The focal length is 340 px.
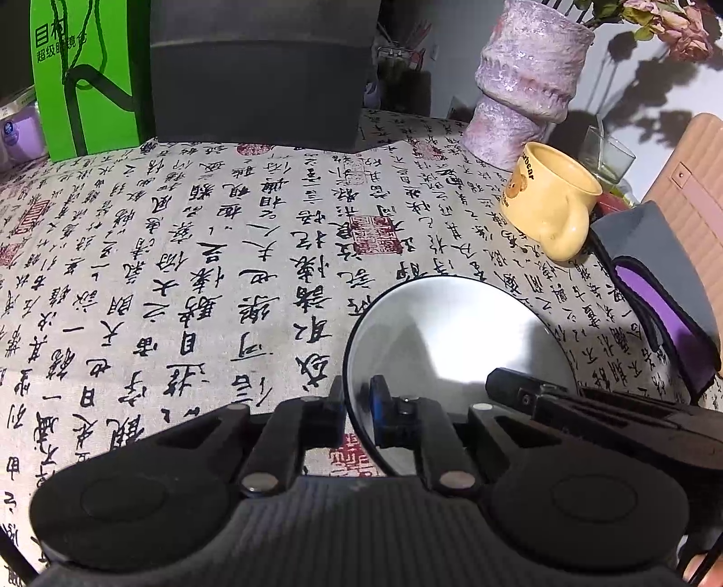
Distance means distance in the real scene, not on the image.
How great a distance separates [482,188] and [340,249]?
0.212 meters

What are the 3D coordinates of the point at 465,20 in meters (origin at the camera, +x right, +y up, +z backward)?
(0.465, 1.236, -1.053)

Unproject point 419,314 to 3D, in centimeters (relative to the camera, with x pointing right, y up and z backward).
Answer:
(3.2, -0.8, -17.8)

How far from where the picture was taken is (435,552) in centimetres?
4.1

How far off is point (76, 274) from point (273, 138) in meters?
0.257

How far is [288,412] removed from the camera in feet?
0.307

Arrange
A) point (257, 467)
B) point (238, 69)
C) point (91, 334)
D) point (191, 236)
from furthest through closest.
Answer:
1. point (238, 69)
2. point (191, 236)
3. point (91, 334)
4. point (257, 467)

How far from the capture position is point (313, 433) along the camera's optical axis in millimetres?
99

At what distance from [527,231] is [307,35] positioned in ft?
0.993

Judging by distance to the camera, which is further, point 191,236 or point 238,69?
point 238,69

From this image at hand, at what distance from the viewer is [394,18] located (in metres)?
1.911

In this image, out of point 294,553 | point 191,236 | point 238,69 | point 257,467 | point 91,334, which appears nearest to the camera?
point 294,553

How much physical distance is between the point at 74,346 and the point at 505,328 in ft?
0.916

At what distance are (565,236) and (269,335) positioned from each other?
256mm

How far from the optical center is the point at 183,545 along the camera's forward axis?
0.038 m

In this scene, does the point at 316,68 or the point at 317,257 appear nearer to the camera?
the point at 317,257

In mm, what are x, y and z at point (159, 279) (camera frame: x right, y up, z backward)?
(-148, 16, -217)

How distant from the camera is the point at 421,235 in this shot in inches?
11.26

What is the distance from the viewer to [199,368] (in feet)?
0.597

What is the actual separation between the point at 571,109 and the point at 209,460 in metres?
0.947

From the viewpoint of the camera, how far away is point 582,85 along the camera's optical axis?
0.560 metres

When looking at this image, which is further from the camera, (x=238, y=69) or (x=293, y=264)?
(x=238, y=69)

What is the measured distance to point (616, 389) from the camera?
21.5 centimetres
